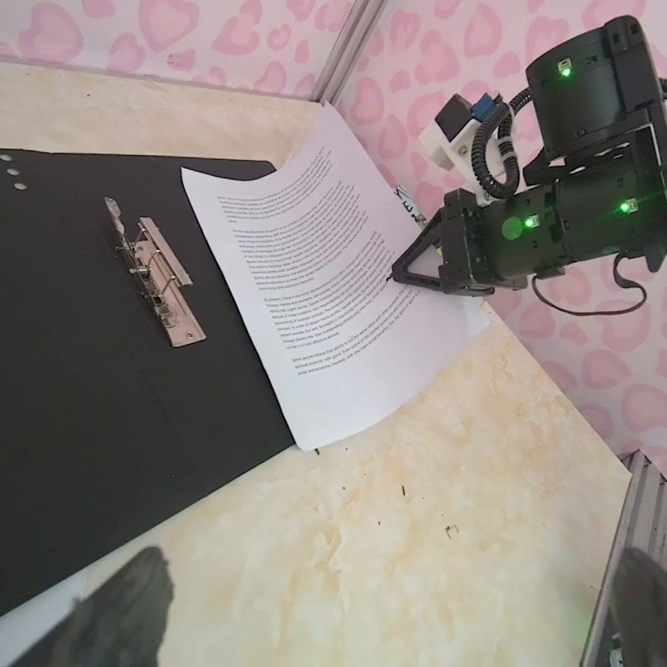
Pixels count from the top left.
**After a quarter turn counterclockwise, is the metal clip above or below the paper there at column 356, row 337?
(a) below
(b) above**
(a)

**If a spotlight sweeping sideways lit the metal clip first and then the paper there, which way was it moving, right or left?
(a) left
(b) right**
(b)

